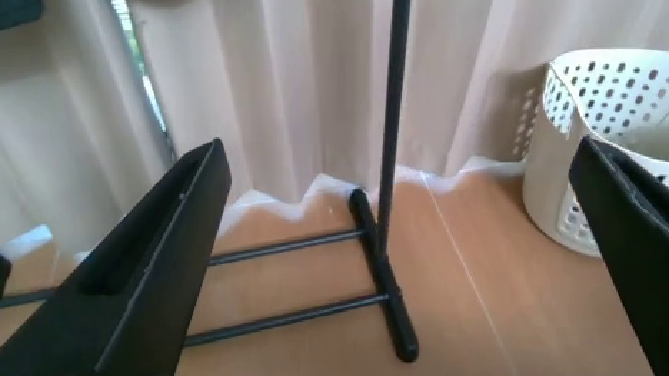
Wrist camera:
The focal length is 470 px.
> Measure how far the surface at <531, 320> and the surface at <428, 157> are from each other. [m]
It comes to 0.428 m.
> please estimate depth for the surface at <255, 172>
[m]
1.056 m.
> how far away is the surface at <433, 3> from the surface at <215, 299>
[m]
Roughly 0.719 m in a straight line.
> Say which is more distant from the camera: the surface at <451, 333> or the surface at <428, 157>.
The farther one is the surface at <428, 157>.
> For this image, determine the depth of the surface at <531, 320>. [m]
Depth: 0.914 m.
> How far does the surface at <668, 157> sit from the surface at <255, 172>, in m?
Around 0.956 m.
